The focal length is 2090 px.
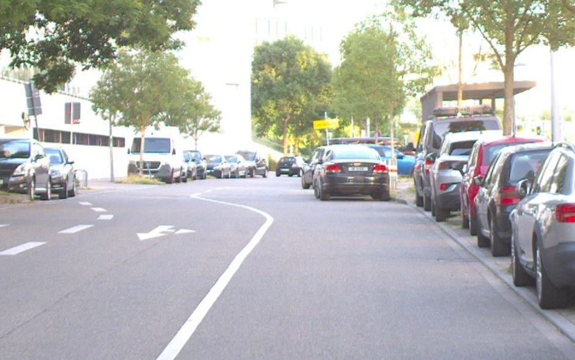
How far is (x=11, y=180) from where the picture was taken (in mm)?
44852

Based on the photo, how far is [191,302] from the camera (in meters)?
19.2

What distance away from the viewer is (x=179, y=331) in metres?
16.8

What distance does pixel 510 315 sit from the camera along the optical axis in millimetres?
18216

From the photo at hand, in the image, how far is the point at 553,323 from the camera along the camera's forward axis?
57.8 ft

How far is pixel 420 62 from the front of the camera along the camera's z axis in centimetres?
7555
